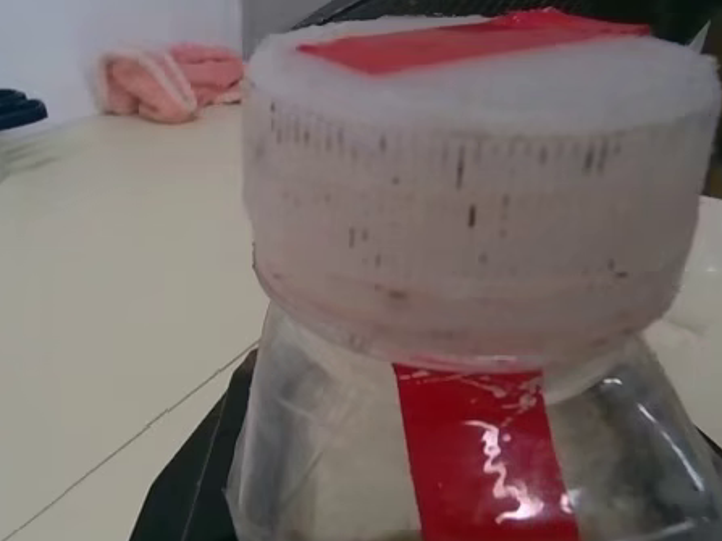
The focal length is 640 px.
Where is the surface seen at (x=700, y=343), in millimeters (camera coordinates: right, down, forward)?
(194, 42, 360)

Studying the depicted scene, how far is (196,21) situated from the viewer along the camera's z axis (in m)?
0.810

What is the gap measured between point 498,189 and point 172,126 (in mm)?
690

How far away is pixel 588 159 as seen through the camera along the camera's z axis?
6.0 cm

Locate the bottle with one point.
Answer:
(488,459)

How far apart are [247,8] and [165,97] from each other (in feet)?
0.777

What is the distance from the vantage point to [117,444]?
0.297 m

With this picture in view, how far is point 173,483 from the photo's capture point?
0.218 feet

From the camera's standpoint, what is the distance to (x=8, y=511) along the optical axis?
0.265m

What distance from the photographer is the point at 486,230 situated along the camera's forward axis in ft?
0.202

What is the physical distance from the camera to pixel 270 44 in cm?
7.3

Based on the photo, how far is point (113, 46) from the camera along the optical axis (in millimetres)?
722

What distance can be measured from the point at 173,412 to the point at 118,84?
50.3 cm

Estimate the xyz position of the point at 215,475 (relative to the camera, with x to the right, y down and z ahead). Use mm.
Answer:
(-15, 21, 66)
